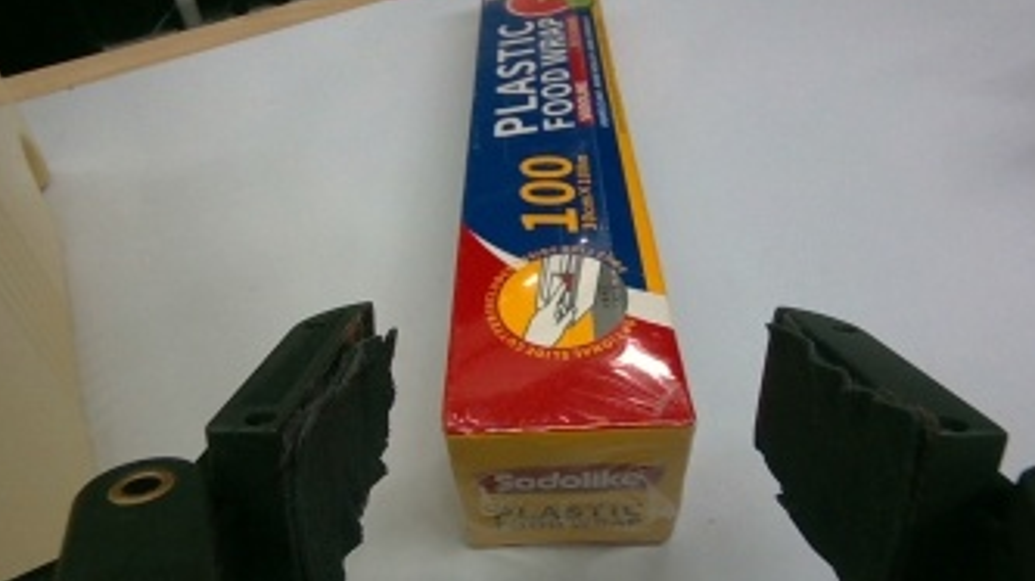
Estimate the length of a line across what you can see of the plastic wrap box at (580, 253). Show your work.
Actual size ≈ 5.0 cm
Edges: (458, 253), (657, 253)
Size in pixels = 657 - 458 = 199 px
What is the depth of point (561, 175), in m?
0.20
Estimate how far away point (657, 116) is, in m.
0.32
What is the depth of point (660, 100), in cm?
32.9
